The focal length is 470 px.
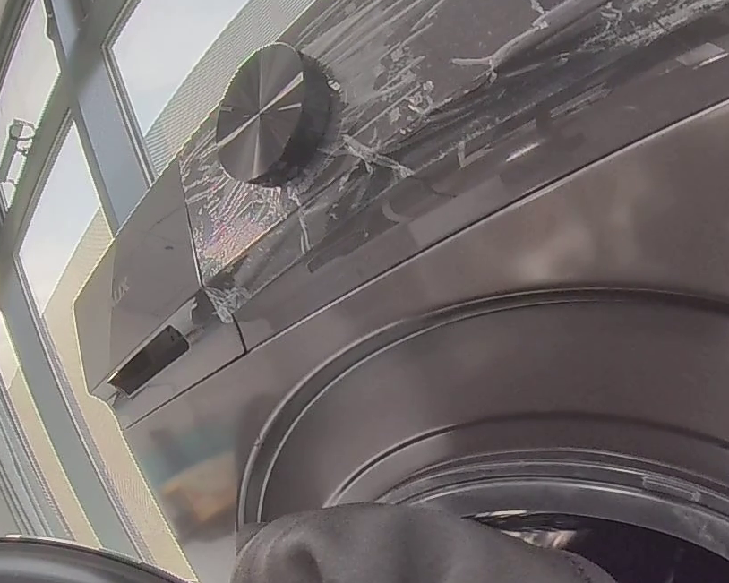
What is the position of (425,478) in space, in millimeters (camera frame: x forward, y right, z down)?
(193, 27, 82)

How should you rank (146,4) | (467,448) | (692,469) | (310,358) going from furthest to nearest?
(146,4) > (310,358) > (467,448) > (692,469)

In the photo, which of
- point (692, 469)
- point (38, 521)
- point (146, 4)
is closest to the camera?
point (692, 469)

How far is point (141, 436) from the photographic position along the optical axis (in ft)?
1.064

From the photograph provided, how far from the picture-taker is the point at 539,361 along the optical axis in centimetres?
15.7

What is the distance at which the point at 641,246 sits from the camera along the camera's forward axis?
12.9cm

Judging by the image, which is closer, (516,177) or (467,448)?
(516,177)

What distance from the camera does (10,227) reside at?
6.957 ft

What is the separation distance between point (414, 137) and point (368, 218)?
0.115 feet

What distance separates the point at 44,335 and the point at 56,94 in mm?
1203

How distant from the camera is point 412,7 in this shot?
156mm

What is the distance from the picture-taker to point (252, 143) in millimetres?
189

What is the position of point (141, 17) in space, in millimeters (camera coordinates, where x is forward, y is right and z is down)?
(1291, -680, -867)

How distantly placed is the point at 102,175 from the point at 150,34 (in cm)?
45.6

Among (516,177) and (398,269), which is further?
(398,269)

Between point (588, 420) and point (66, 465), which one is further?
point (66, 465)

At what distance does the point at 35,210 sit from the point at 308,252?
91.91 inches

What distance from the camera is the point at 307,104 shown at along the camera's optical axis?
0.175 meters

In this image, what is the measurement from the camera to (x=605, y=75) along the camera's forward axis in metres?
0.123

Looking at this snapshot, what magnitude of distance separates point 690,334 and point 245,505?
0.844 ft

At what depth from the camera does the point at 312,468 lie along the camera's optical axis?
233 mm

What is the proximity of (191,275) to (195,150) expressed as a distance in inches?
2.61

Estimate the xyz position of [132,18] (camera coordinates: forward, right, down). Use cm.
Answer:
(131.6, -72.4, -88.6)
